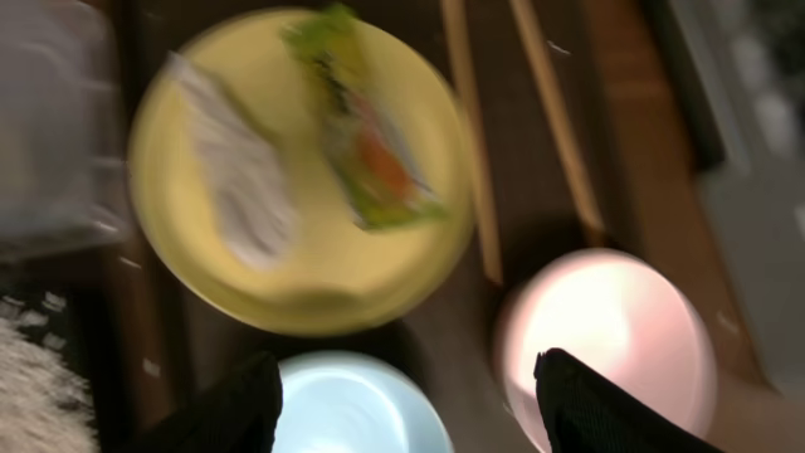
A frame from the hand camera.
To line the green-and-orange wrapper near 365,150 up vertically with the white paper scrap near 233,176 in the picture, must the green-and-orange wrapper near 365,150 slide to the left?

yes

If a scanner read the photo column by column starting from the right, which would it reach first: the white paper scrap near 233,176 or the green-and-orange wrapper near 365,150?

the green-and-orange wrapper

